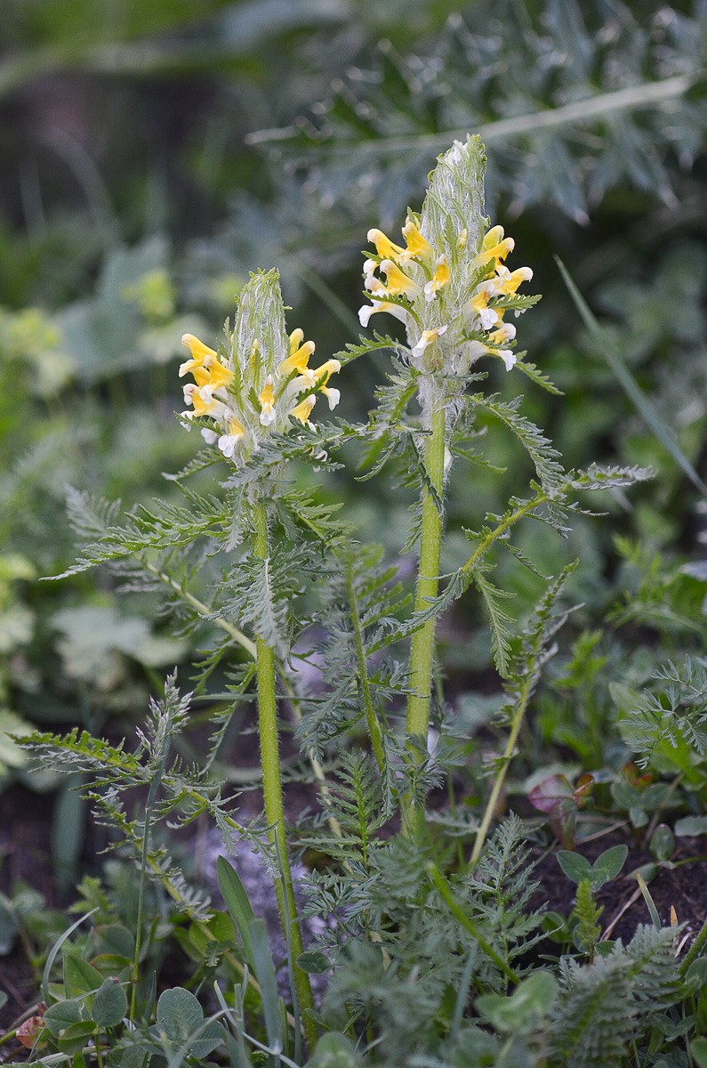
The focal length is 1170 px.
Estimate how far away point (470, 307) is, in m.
0.278
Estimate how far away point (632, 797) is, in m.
0.335
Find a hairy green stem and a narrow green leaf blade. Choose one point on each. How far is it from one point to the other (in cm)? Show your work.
Hairy green stem: pixel (275, 791), depth ~ 29.1 cm
Narrow green leaf blade: pixel (237, 906), depth ~ 28.5 cm
Difference in the image plane ~ 2.8 cm
Depth difference = 29.1 - 28.5 = 0.6 cm
Distance = sqrt(difference in the image plane**2 + depth difference**2) = sqrt(2.8**2 + 0.6**2) = 2.9 cm
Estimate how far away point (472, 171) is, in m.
0.277
